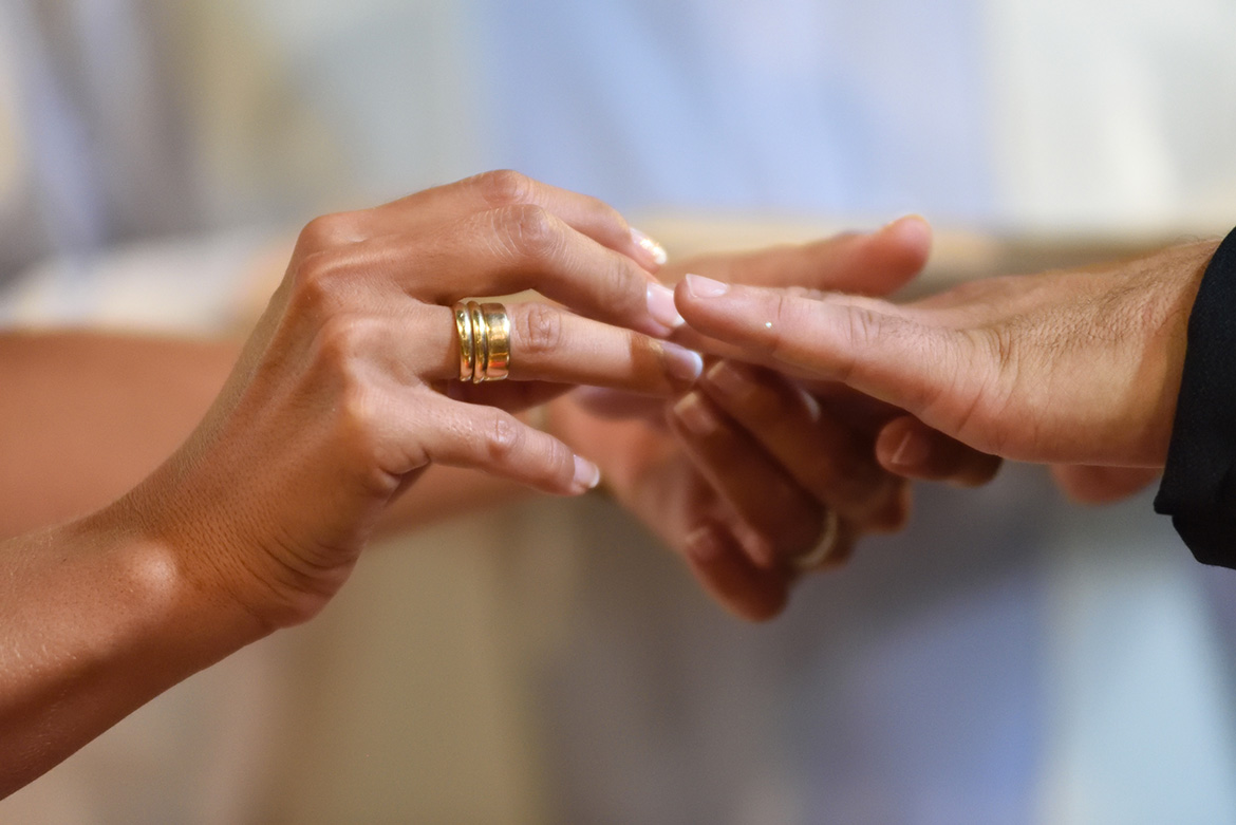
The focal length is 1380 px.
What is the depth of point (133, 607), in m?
0.330
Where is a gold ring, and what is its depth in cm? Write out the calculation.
Pixel: (482, 341)
Edge pixels: (479, 304), (487, 380)
Apparent size = √((487 − 479)² + (380 − 304)²) = 76 px
Actual size ≈ 1.9 cm
Depth = focal length × actual size ÷ apparent size = 1380 × 1.9 ÷ 76 = 34.5 cm
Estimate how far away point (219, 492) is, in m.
0.333
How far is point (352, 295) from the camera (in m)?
0.333
